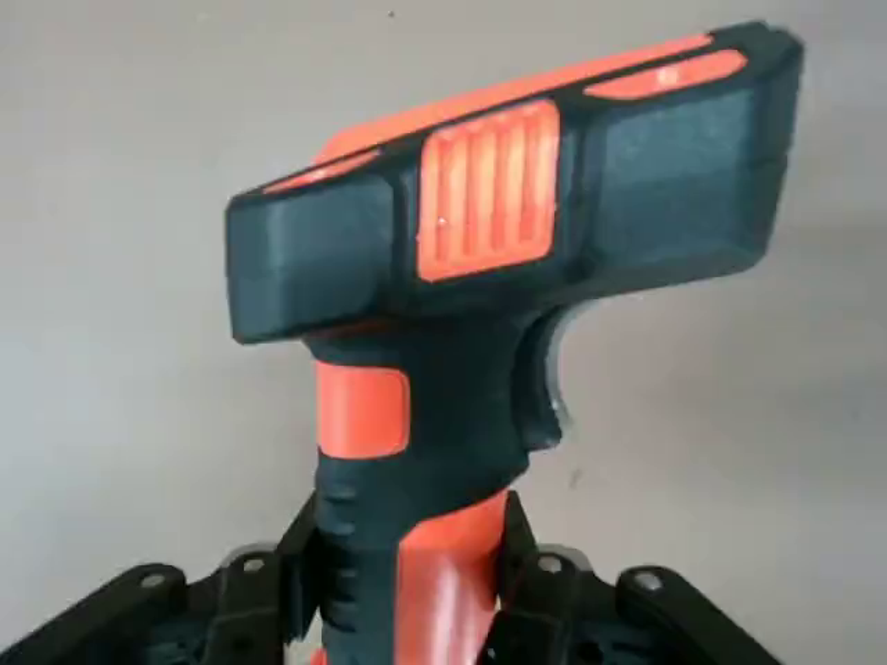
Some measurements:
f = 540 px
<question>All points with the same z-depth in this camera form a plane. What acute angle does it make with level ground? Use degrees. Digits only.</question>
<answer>19</answer>
